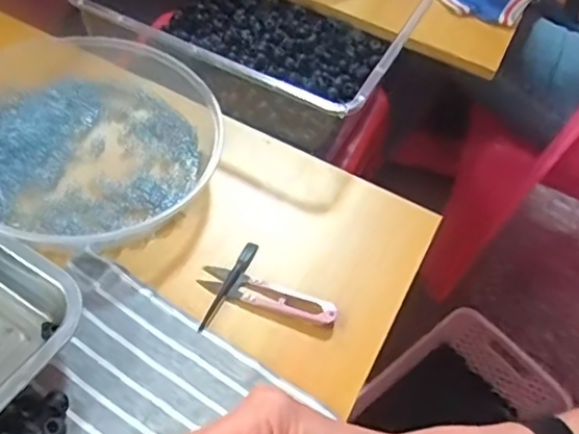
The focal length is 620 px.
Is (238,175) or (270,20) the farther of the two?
(270,20)

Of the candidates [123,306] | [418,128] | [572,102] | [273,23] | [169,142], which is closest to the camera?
[123,306]

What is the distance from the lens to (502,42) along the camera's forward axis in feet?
2.577

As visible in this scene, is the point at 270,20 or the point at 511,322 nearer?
the point at 270,20

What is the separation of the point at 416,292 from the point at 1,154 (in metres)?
0.901

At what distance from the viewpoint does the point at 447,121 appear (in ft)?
3.890

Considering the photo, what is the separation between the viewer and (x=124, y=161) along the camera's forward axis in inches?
20.40

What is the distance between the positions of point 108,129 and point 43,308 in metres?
0.185

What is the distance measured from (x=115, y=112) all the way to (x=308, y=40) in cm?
25.8

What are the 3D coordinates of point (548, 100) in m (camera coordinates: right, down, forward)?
(0.337, -0.154, 0.862)

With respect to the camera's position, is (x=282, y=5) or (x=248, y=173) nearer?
(x=248, y=173)

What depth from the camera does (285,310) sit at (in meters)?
0.453

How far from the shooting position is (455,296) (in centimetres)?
129.1

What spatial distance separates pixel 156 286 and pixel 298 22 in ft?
1.312

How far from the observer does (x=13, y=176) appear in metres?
0.483

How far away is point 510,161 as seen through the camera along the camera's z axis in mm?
962

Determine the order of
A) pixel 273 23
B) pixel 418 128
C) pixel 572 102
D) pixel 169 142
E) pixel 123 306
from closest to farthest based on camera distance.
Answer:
pixel 123 306 < pixel 169 142 < pixel 273 23 < pixel 572 102 < pixel 418 128

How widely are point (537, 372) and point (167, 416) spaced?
0.726 metres

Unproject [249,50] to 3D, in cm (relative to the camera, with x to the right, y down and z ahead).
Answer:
(-4.4, -17.9, 66.6)

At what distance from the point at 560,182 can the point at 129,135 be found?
63.3 centimetres

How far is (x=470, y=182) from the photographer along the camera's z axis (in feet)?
3.554

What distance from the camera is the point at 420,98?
45.76 inches

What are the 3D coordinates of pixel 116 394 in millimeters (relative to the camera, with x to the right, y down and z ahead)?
(-115, 118, 400)
